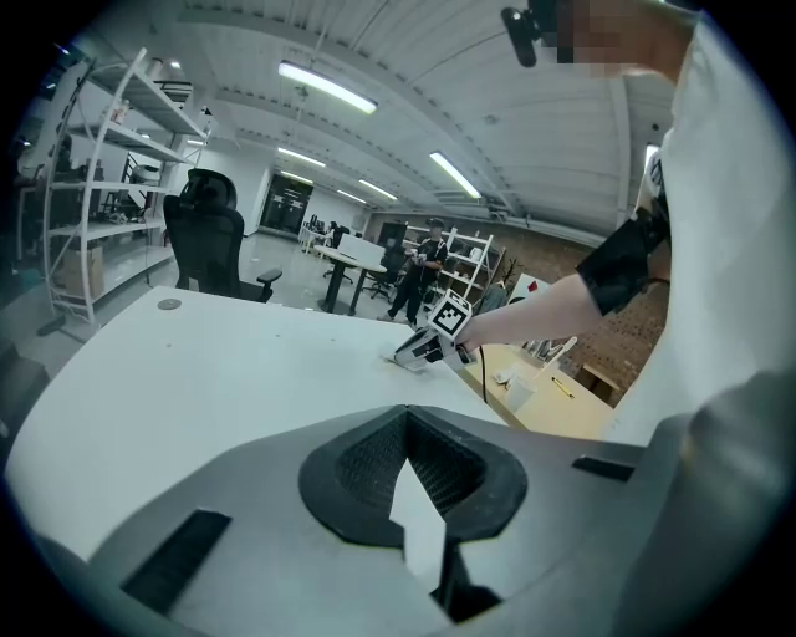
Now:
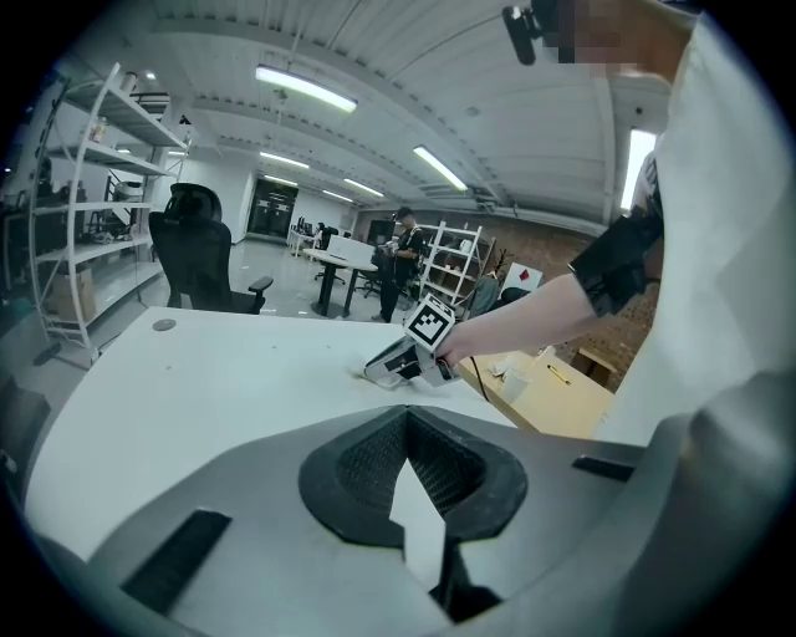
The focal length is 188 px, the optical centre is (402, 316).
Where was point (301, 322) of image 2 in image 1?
[309, 314]
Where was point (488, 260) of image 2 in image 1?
[497, 269]
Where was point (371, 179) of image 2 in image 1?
[385, 182]
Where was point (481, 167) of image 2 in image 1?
[496, 176]
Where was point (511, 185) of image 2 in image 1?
[525, 196]
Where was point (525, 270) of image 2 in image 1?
[534, 282]
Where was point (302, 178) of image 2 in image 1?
[318, 176]
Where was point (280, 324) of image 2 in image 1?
[288, 314]
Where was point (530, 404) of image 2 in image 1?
[533, 414]
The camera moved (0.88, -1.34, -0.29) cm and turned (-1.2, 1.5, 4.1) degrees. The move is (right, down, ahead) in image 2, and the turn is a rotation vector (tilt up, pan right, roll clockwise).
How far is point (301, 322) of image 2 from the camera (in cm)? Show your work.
In image 1: (309, 314)
Lens distortion: small
Without the rotation = (309, 314) rotated by (1.2, -1.5, -4.1) degrees = (303, 317)
Disparity in y = 317 - 322 = -5 px, too small to triangulate
Depth by eye ~ 49.6 cm
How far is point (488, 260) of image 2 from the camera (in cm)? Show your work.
In image 1: (497, 269)
Lens distortion: small
Without the rotation = (497, 269) rotated by (1.2, -1.5, -4.1) degrees = (488, 259)
Disparity in y = 259 - 260 = -1 px, too small to triangulate
Depth by eye ~ 359.4 cm
